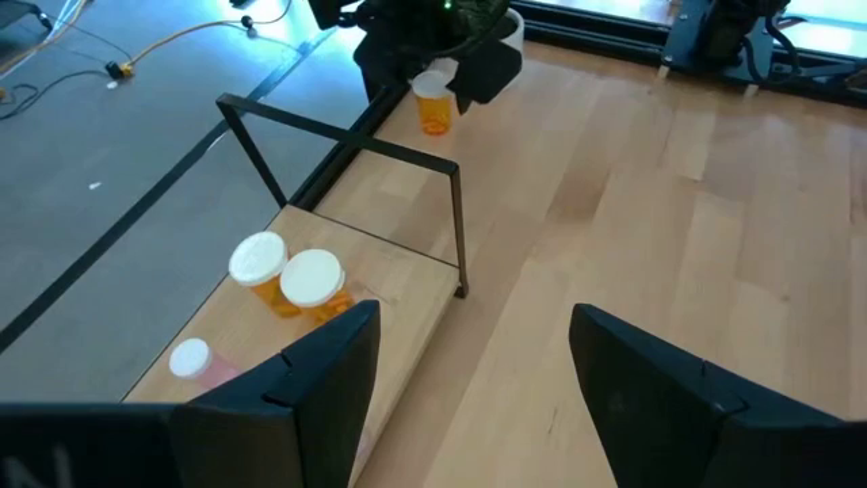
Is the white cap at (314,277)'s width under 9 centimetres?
yes
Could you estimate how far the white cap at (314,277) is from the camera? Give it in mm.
About 320 millimetres.
